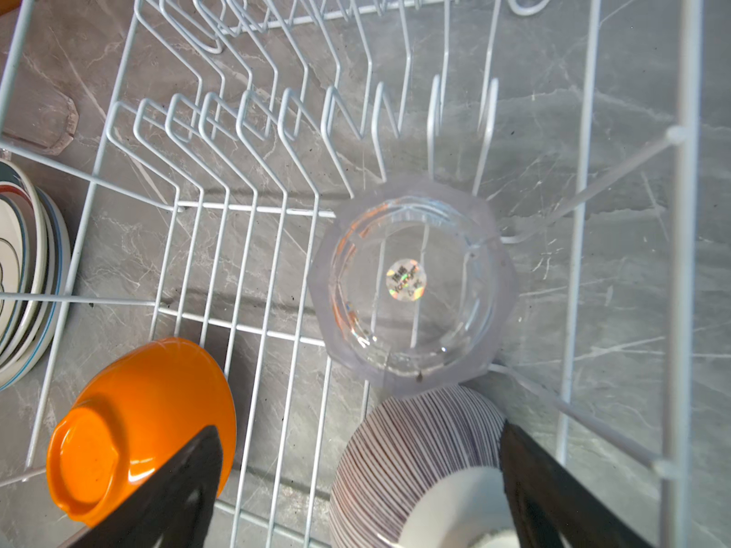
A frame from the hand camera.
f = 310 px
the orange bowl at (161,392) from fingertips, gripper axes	12 cm left / 6 cm down / 7 cm forward
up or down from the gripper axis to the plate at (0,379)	Down
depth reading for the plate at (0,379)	28 cm
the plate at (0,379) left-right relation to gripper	Left
